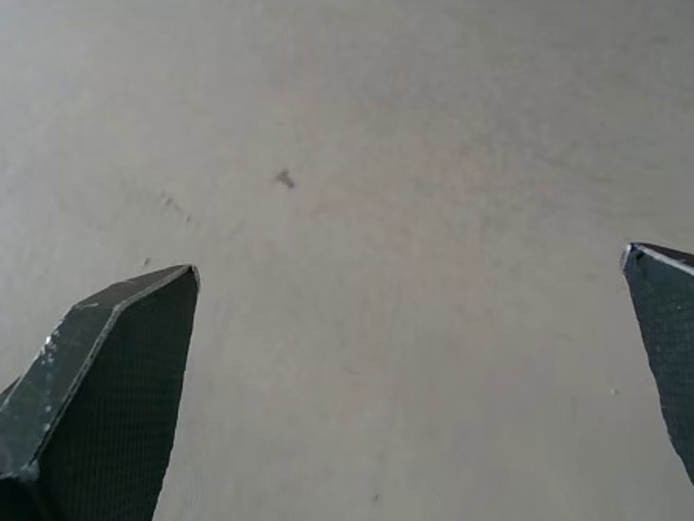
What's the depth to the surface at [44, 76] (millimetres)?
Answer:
The camera is 232 millimetres from the surface at [44, 76].
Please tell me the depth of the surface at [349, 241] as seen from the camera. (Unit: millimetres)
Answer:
That's 186 millimetres.
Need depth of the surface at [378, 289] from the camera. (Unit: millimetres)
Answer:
About 175 millimetres.
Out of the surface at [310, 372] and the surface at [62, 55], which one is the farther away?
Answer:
The surface at [62, 55] is further.
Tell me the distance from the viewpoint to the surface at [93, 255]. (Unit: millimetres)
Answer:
I'd estimate 177 millimetres.
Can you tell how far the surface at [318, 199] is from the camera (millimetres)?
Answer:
Roughly 198 millimetres from the viewpoint.
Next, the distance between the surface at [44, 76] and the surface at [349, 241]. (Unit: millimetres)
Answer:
I'd say 140 millimetres.
